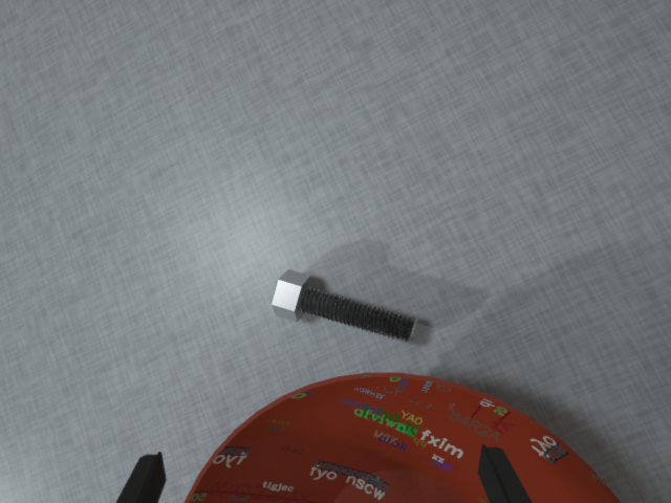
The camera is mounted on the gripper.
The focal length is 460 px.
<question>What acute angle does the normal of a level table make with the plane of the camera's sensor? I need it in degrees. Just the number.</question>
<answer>77</answer>
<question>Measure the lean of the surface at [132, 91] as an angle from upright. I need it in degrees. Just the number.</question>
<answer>90</answer>
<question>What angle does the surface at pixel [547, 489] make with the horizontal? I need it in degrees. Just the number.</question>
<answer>44</answer>
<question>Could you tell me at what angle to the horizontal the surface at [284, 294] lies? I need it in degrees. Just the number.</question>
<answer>0</answer>
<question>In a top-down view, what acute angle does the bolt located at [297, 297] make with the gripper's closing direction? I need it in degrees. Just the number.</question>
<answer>17</answer>
